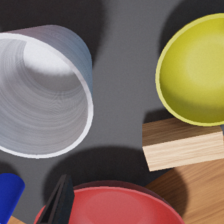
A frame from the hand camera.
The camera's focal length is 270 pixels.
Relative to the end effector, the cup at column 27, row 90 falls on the left.
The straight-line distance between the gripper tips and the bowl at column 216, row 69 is 14.1 cm.
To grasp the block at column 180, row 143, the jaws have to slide right.
